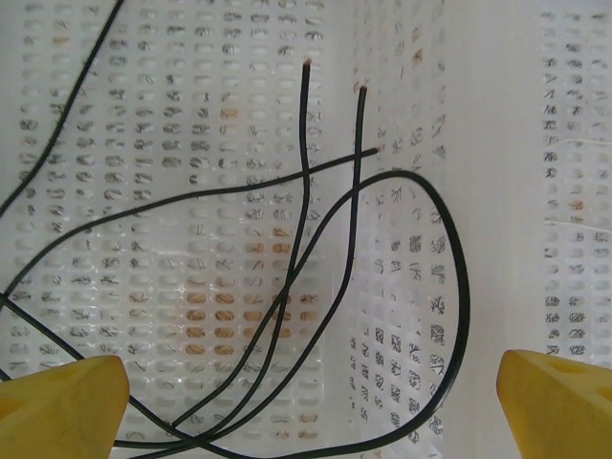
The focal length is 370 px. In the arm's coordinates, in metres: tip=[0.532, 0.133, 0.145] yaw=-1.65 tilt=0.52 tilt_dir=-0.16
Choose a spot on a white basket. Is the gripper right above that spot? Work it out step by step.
White basket: at (187, 104)
Spot straight below the gripper: (301, 310)
Offset right in the image ≈ -0.063 m
Offset up in the image ≈ 0.116 m
Image right, in the arm's axes = (cos(yaw), sin(yaw)) = (cos(-1.65), sin(-1.65)) = (-0.079, -0.997)
Image up, in the arm's axes = (-sin(yaw), cos(yaw)) = (0.997, -0.079)
Move = offset right × image right + offset up × image up = -0.063 × (-0.079, -0.997) + 0.116 × (0.997, -0.079) = (0.121, 0.054) m
Goal = tip + move = (0.532, 0.133) + (0.121, 0.054) = (0.653, 0.187) m
Length of the move = √(0.121² + 0.054²) = 0.133 m
Lined up (within 0.02 m)? 0.133 ≥ 0.02, so no
